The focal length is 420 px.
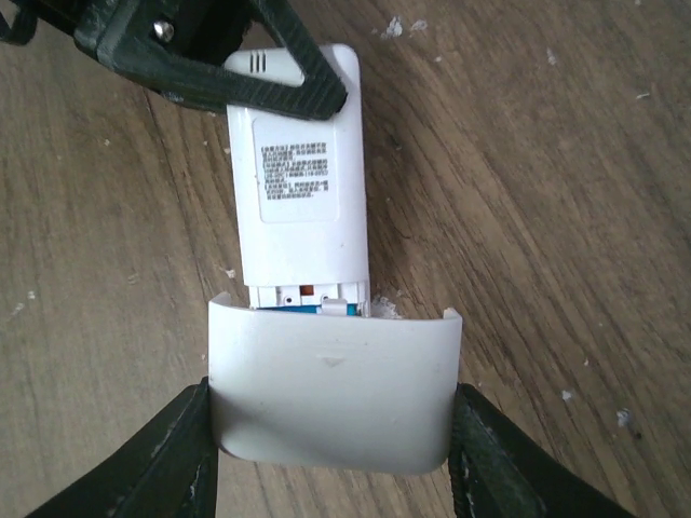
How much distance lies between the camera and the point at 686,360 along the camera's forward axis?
0.181 m

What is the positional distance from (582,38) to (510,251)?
128 mm

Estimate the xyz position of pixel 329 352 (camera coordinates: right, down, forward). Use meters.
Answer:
(-0.003, 0.019, 0.085)

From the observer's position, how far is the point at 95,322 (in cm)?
21.4

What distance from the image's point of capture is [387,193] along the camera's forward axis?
0.214 meters

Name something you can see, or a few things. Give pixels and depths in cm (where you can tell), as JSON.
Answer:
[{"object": "white cover", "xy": [329, 395], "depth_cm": 8.6}, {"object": "blue battery", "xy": [283, 309]}]

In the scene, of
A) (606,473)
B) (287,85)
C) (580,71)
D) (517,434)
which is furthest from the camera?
(580,71)

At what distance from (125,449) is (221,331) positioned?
0.093ft

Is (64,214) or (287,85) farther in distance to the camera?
(64,214)

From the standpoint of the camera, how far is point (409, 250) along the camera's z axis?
0.206m

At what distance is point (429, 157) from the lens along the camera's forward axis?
0.710 feet

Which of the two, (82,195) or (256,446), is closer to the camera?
(256,446)

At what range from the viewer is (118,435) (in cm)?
19.9

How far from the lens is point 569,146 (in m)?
0.210

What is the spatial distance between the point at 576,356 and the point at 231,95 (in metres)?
0.180

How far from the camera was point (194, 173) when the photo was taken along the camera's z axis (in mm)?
228

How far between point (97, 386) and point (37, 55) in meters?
0.210

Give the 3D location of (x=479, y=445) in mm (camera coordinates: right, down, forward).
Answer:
(24, 33, 73)
